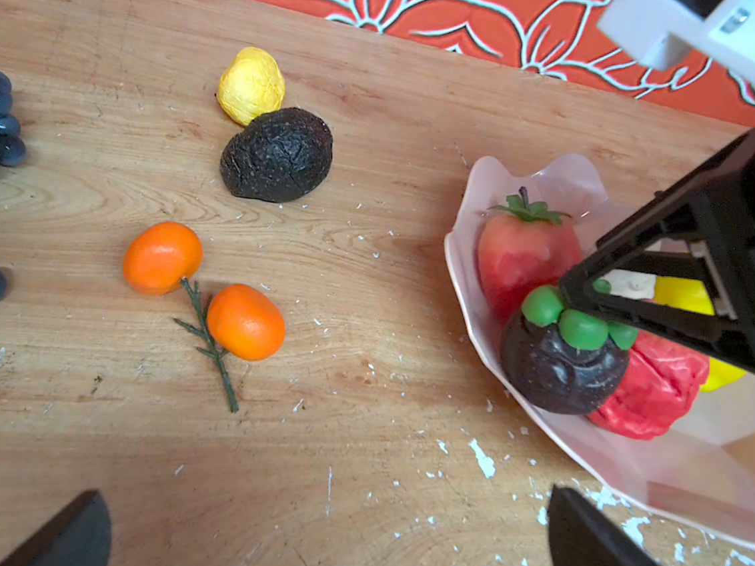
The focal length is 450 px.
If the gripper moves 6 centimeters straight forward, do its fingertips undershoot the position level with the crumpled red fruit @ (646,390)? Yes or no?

yes

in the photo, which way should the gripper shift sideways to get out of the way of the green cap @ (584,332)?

left

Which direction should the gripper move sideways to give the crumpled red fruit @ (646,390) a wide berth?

left

